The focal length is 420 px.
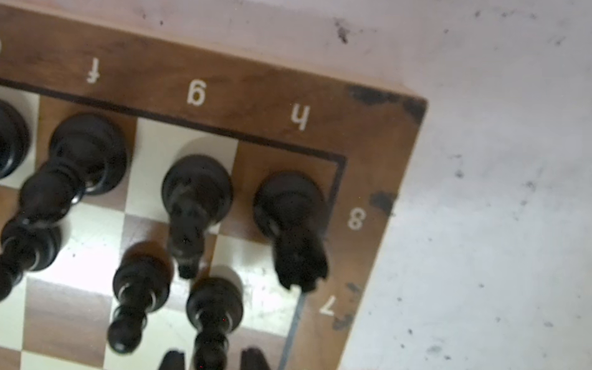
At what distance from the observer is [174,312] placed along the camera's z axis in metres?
0.120

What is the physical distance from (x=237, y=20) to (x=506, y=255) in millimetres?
102

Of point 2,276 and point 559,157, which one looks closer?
point 2,276

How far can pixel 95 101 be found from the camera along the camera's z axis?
0.095 meters

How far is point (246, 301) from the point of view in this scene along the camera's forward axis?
121 mm

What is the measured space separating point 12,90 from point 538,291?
160mm

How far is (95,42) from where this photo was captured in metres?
0.090

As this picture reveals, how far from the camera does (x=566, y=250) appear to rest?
0.472 ft

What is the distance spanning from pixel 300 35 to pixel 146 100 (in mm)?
44

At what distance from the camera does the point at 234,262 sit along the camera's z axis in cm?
11.6

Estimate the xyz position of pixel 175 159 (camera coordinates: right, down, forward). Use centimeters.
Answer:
(-3.1, -0.6, 10.3)

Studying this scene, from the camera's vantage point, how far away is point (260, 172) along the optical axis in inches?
4.21

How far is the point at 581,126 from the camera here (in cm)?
12.9

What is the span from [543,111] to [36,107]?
0.436 ft

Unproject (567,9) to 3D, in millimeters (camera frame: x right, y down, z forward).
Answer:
(65, -42, 116)

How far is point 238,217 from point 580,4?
9.8cm

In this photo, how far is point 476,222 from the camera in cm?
13.7

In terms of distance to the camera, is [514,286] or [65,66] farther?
[514,286]

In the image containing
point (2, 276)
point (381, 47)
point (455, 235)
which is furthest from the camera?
point (455, 235)

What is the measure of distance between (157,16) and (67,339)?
0.092 m

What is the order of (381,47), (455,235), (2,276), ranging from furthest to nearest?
(455,235)
(381,47)
(2,276)

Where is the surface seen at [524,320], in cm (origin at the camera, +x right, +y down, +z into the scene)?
(6.8, 3.8, 15.3)

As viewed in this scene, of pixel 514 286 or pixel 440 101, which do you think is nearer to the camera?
pixel 440 101
